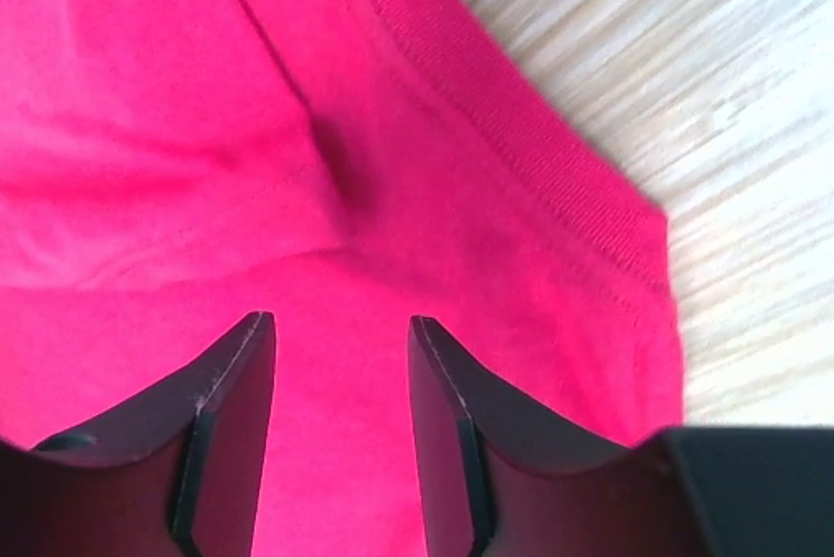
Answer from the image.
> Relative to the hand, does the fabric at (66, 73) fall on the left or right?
left
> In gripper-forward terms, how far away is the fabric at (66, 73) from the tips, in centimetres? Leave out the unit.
8.4
